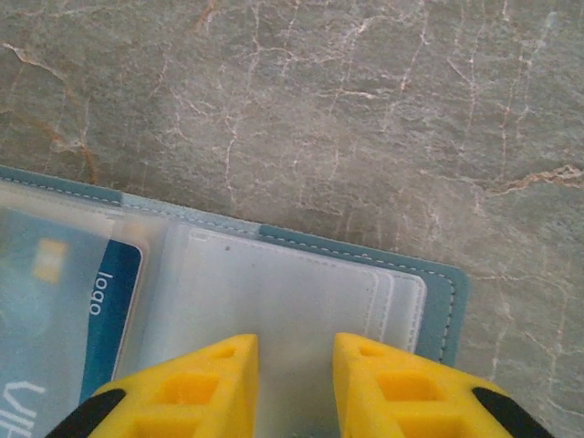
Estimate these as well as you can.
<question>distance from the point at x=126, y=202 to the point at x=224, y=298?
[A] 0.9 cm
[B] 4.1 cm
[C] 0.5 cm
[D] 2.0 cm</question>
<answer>[B]</answer>
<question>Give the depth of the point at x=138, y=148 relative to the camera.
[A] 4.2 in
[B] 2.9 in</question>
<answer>[A]</answer>
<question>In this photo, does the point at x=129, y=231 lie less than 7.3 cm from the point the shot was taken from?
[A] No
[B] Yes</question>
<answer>[A]</answer>
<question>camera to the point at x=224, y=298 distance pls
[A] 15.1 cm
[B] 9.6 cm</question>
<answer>[B]</answer>
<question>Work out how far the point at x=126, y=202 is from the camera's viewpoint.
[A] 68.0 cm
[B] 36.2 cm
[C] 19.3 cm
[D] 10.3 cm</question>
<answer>[D]</answer>
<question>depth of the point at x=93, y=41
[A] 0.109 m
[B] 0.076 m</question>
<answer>[A]</answer>
